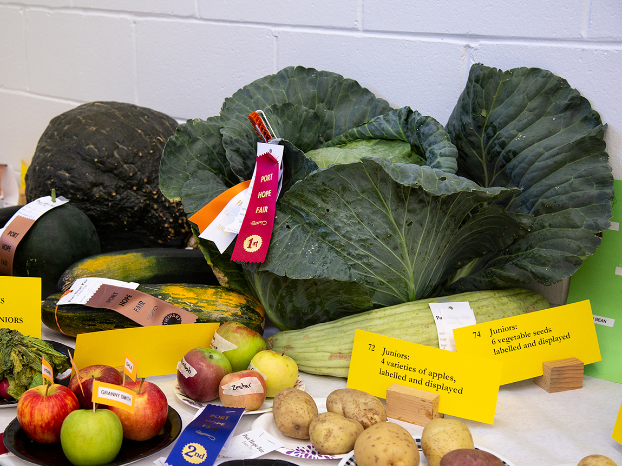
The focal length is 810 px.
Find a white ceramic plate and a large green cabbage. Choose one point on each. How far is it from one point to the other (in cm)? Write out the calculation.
White ceramic plate: pixel (216, 401), depth ≈ 110.9 cm
Large green cabbage: pixel (403, 190), depth ≈ 109.6 cm
Difference across the image ≈ 38.6 cm
Depth difference = 110.9 − 109.6 = 1.3 cm
Straight-line distance = √(difference across the image² + depth difference²) = √(38.6² + 1.3²) = 38.6 cm
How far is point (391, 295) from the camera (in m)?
1.189
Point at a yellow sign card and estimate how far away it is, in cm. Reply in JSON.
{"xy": [425, 373], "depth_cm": 107.5}
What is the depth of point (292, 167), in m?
1.186
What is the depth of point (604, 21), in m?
1.148
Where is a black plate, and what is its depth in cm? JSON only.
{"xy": [62, 463], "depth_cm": 94.6}
